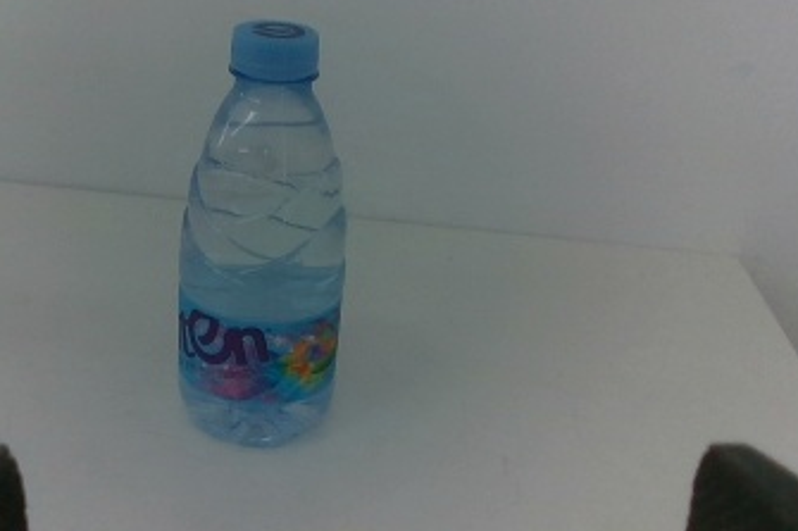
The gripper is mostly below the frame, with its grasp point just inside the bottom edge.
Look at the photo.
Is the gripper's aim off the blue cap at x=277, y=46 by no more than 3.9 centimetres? Yes.
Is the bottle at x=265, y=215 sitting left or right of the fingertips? The bottle at x=265, y=215? left.
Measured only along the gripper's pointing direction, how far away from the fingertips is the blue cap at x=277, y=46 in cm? Around 27.8 centimetres forward.
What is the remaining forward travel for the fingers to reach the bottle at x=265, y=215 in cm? Around 27.4 centimetres forward.
